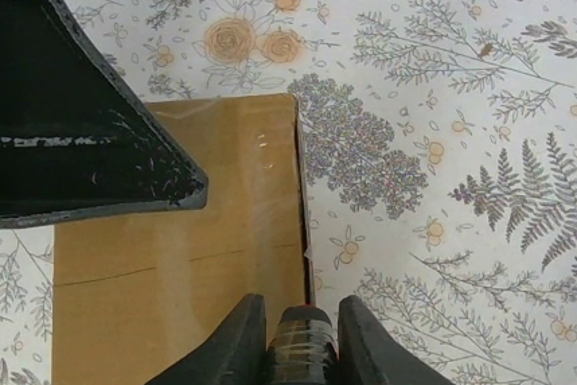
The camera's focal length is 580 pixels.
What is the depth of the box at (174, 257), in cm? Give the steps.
Real span ≈ 11.0 cm
Edges: (55, 266), (306, 248)
Apparent span = √((306 − 55)² + (266 − 248)²) = 252 px
Depth = focal length × real span ÷ apparent span = 580 × 11.0 ÷ 252 = 25.3 cm
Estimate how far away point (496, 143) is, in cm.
42.5
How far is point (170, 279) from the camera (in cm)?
25.0
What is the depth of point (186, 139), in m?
0.263
